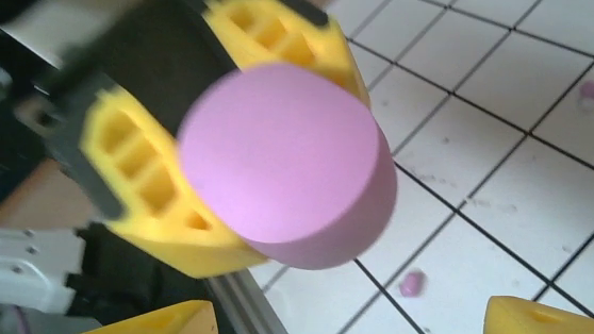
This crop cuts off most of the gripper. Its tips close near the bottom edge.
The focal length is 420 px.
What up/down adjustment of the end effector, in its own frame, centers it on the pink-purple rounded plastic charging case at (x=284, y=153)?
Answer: up 3.4 cm
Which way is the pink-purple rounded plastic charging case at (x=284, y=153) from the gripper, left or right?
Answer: left
